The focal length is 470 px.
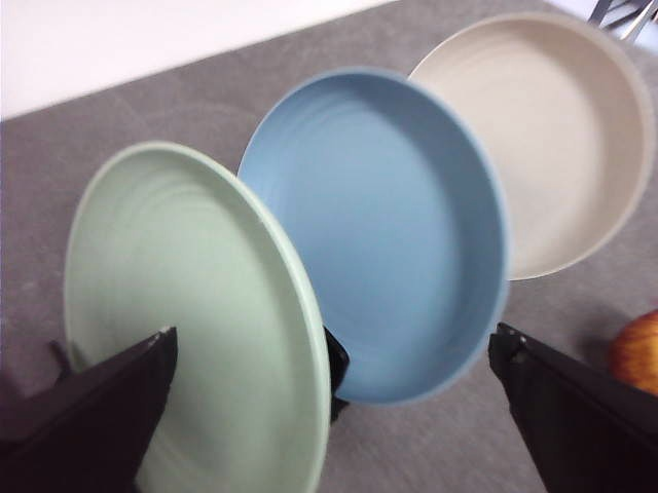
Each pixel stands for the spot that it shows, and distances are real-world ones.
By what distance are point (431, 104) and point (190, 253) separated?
0.504 feet

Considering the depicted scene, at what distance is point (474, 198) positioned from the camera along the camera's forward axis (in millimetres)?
246

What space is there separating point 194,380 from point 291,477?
0.082m

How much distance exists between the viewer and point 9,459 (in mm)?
72

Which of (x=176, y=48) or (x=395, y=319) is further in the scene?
(x=176, y=48)

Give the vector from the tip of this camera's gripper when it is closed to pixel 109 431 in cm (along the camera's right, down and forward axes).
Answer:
(-4.7, 1.2, -3.4)

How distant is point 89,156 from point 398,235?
344mm

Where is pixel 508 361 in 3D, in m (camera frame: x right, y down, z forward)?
(0.046, 0.030, 0.124)

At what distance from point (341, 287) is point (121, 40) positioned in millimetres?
382

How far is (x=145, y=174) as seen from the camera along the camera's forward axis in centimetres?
25.3

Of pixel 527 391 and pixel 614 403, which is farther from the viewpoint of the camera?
pixel 527 391

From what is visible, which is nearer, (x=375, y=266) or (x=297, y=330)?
(x=297, y=330)

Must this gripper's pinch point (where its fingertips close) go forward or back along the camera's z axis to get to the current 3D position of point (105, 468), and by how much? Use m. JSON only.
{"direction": "back", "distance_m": 0.035}

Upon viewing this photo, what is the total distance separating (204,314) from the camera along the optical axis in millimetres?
243

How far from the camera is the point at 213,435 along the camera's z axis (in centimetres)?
24.5

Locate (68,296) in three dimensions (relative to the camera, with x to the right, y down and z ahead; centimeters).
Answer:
(-16.9, 3.1, 29.5)

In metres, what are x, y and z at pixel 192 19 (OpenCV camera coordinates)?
(-0.164, -0.261, 0.535)

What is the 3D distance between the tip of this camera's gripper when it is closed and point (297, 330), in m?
0.067

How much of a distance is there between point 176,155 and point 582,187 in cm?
28.4

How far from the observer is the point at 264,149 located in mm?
340

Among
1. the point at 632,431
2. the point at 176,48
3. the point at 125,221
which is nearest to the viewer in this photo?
the point at 632,431

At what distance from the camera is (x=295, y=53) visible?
2.046 ft

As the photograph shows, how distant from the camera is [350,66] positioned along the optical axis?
0.617 m

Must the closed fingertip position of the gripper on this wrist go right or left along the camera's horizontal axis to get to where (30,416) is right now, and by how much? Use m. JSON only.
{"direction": "left", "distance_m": 0.055}

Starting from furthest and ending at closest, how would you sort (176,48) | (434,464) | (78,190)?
(176,48) > (78,190) > (434,464)

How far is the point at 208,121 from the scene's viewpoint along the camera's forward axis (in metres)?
0.522

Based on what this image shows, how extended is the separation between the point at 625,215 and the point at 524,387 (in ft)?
0.823
